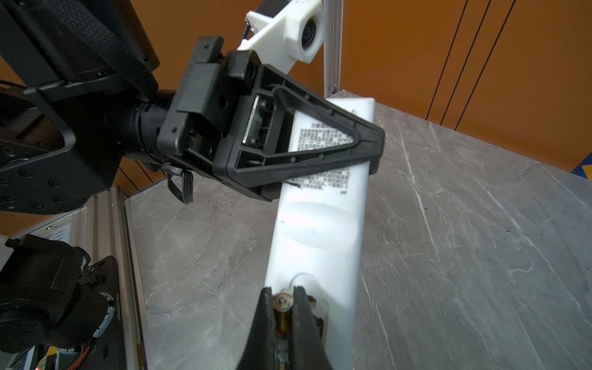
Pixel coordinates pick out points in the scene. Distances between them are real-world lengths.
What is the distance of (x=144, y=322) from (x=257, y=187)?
0.31m

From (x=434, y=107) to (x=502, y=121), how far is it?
13.6cm

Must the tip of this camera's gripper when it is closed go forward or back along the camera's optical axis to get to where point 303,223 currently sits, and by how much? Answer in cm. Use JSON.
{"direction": "forward", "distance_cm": 1.8}

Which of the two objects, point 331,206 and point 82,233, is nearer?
point 331,206

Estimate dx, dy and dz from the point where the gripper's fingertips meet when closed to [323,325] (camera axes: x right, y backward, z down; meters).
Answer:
(0.017, -0.002, 0.013)

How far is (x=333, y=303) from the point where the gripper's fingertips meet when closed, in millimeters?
23

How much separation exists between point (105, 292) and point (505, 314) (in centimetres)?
54.6

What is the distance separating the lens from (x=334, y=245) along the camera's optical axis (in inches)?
4.13

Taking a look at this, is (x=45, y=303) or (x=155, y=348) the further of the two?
(x=155, y=348)

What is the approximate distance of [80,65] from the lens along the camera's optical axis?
11.5 centimetres

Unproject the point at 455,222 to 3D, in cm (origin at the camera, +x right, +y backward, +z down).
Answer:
(27.3, -34.0, 6.6)

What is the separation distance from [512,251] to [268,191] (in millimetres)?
380

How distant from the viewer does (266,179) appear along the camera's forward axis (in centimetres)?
11.5

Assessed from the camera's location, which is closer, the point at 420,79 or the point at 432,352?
the point at 432,352

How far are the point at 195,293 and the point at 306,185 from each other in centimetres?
29.5

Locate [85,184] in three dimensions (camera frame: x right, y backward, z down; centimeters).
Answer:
(-13.8, -14.1, 0.3)

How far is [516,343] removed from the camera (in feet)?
0.76

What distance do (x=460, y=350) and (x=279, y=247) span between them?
0.901ft

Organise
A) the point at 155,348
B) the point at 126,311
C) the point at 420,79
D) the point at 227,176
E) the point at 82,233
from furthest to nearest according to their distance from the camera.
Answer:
the point at 420,79
the point at 82,233
the point at 126,311
the point at 155,348
the point at 227,176

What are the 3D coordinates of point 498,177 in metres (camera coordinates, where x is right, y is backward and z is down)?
(0.394, -0.390, -0.003)

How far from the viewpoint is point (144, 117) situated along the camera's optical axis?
13.9 cm

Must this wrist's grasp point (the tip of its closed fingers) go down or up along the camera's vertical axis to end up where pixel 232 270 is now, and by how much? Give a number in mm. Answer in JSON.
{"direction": "down", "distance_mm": 87}

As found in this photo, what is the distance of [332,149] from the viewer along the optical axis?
11.0 centimetres

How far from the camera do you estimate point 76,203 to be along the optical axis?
0.478 ft

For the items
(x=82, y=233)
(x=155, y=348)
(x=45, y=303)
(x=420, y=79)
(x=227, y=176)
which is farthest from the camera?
(x=420, y=79)

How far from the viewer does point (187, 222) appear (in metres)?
0.41

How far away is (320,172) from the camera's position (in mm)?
114
